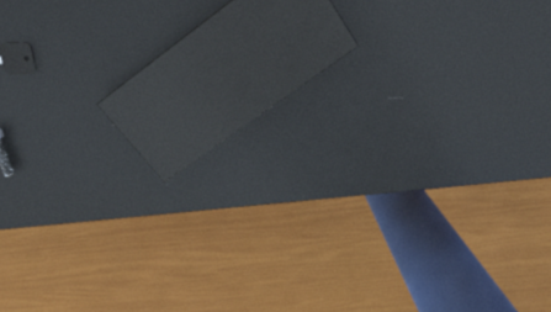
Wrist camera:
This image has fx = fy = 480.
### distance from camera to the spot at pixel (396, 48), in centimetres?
37.5 cm

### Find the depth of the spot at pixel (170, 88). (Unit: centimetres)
36.0 cm

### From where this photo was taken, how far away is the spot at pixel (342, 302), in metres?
1.187 m

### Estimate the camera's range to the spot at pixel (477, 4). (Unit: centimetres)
36.5 cm

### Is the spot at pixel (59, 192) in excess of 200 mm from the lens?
yes

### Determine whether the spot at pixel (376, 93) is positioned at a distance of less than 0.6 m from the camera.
yes

